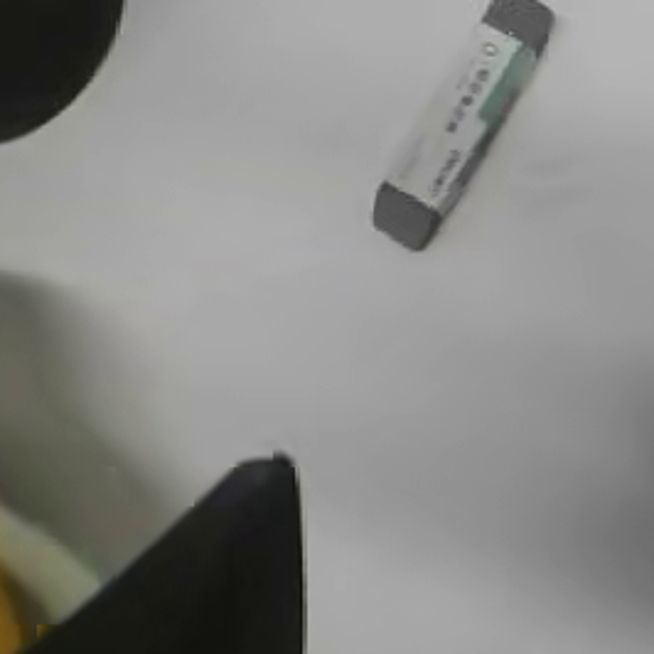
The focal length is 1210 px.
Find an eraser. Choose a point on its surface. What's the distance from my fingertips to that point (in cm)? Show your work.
Where the fingertips would meet: at (532, 545), depth ≈ 12.0 cm
Eraser: at (463, 121), depth ≈ 28.4 cm
Forward = object depth - fingertip depth = 28.4 - 12.0 = 16.4 cm
Right of the fingertips ≈ -1.3 cm
Down from the fingertips ≈ -5.6 cm
Straight-line distance = √(forward² + right² + down²) = √(16.4² + (-1.3)² + (-5.6)²) = 17.4 cm
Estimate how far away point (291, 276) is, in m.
0.29
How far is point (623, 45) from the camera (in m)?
0.29
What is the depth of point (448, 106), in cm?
28.6
